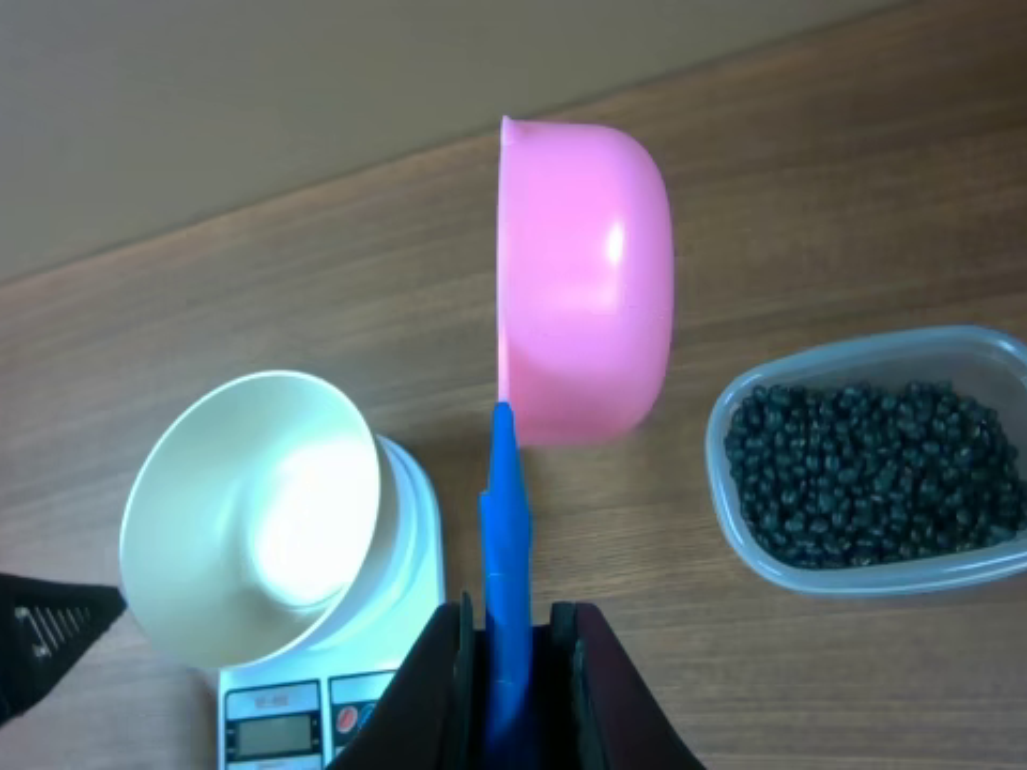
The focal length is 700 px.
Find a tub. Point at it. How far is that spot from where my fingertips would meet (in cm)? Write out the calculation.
Where the fingertips would meet: pixel (519, 638), depth ≈ 9.5 cm
Tub: pixel (897, 565), depth ≈ 31.0 cm
Ahead = object depth - fingertip depth = 31.0 - 9.5 = 21.5 cm
Right of the fingertips ≈ 16.9 cm
Down from the fingertips ≈ 4.7 cm
Total distance = √(ahead² + right² + down²) = √(21.5² + 16.9² + 4.7²) = 27.7 cm
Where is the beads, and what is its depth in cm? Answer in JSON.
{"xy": [878, 471], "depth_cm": 34.6}
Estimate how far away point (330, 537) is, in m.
0.43
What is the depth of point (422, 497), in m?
0.44
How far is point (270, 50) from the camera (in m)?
0.50
